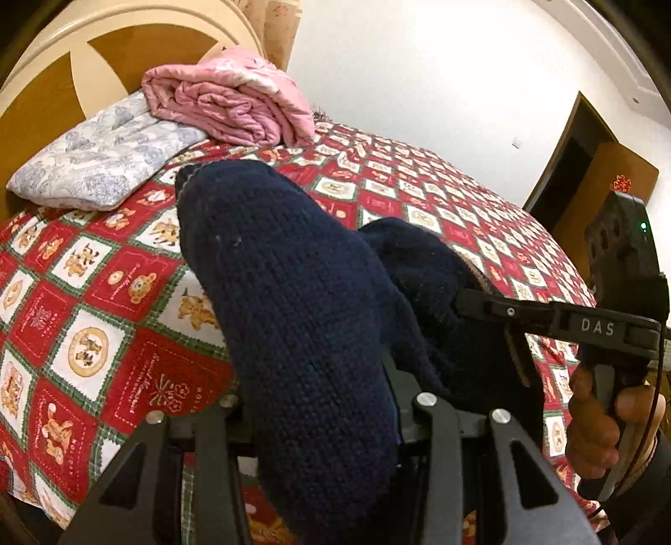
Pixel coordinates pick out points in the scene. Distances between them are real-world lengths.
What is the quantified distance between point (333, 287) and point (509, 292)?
17.93 inches

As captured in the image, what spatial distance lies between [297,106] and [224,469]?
22.50 inches

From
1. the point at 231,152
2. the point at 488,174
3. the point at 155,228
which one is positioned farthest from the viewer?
the point at 488,174

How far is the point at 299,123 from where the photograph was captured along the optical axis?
1.520ft

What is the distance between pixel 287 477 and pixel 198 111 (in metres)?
0.629

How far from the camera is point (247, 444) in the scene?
6.7 cm

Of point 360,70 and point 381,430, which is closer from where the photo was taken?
point 381,430

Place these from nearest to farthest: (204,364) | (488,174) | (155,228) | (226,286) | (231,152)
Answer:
(226,286) < (204,364) < (155,228) < (231,152) < (488,174)

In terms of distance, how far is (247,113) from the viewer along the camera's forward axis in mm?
434

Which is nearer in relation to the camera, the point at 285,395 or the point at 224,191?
the point at 285,395

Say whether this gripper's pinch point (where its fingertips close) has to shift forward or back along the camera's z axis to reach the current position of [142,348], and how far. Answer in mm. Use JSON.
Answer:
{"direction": "forward", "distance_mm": 23}

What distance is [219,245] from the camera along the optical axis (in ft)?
0.283

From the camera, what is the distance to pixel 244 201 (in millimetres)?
90

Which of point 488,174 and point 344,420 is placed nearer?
point 344,420

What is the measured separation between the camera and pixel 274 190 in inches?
3.80

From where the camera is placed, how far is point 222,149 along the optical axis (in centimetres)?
43.7

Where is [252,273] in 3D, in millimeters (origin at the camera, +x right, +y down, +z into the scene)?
(-25, -4, 82)

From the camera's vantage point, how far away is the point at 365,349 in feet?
0.265

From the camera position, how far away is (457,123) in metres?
1.408

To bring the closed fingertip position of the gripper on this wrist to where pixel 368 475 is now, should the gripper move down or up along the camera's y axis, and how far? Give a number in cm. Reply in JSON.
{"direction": "down", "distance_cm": 2.3}

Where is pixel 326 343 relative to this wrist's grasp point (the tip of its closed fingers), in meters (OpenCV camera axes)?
(0.000, -0.017, -0.054)

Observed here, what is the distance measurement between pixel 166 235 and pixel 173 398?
0.184 m

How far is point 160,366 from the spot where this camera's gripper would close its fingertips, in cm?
12.6

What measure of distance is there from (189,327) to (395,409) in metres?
0.169

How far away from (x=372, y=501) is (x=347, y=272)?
3.15 inches

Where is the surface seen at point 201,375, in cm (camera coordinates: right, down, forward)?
(-9.1, 6.4, 15.9)

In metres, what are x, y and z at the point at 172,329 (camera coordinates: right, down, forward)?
(-0.122, 0.035, 0.174)
